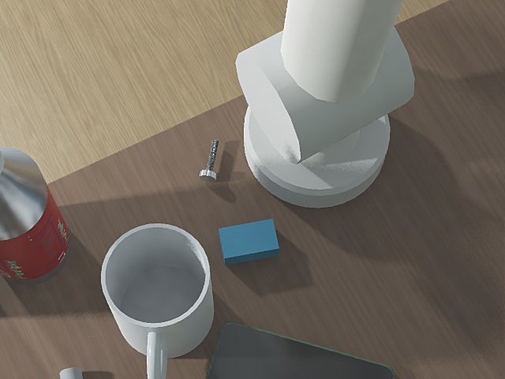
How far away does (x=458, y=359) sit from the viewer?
31.44 inches

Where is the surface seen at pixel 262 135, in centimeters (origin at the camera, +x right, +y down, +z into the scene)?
(0.8, -4.5, 83.7)

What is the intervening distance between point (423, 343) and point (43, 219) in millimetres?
317

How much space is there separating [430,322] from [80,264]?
0.959 feet

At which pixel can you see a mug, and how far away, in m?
[158,292], 0.815 m

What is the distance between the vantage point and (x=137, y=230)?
738 mm

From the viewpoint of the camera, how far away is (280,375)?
2.575 ft

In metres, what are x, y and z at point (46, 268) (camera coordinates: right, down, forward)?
(-0.166, 0.063, 0.799)

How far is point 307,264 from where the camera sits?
2.720 feet

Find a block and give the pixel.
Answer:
[248,242]

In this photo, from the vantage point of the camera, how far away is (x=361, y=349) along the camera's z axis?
802mm

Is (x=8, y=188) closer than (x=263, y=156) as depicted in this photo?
Yes

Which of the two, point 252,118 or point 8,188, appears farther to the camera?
point 252,118

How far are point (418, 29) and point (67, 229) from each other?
0.368 meters

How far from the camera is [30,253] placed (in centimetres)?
75.9

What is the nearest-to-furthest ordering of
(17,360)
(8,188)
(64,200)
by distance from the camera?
(8,188) < (17,360) < (64,200)

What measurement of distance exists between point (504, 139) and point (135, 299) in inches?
13.79

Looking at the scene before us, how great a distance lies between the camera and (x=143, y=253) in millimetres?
782

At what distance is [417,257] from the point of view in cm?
83.2
